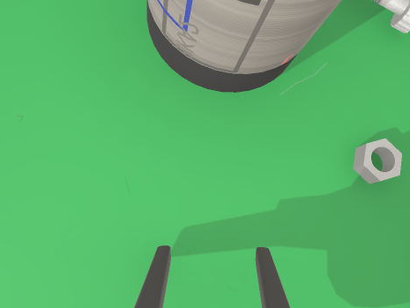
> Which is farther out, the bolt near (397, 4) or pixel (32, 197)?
the bolt near (397, 4)
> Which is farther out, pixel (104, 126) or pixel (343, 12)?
pixel (343, 12)
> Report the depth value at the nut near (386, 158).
~4.9 inches
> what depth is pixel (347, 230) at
~4.7 inches
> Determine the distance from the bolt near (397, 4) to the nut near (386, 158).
~2.2 inches
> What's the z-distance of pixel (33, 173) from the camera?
~4.4 inches
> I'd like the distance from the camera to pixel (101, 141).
~4.5 inches
